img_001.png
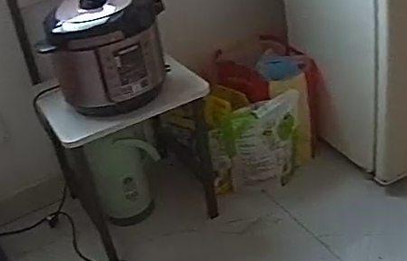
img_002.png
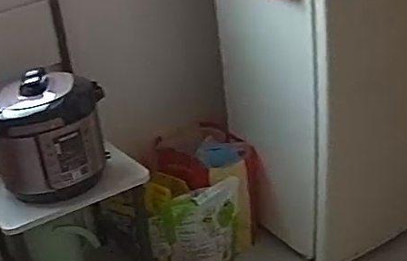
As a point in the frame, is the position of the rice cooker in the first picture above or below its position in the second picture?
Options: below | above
above
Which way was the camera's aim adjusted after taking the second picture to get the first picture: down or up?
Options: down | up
down
